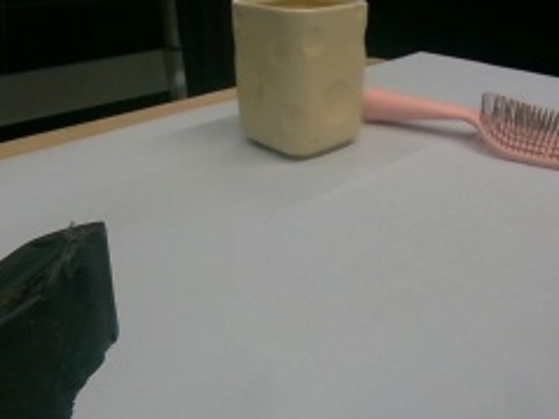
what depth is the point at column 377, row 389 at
19.7 cm.

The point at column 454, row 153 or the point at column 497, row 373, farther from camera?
The point at column 454, row 153.

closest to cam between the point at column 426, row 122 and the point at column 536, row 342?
The point at column 536, row 342.

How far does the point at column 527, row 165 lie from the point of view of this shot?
38.3 cm.

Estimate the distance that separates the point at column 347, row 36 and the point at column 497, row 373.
26.0 cm.

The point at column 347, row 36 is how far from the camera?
37.1 cm.

